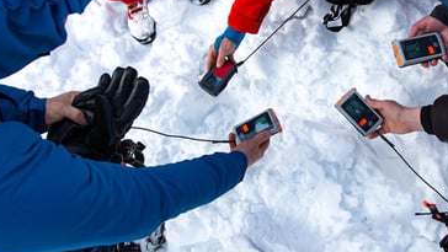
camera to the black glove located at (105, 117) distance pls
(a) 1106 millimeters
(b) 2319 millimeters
(a)
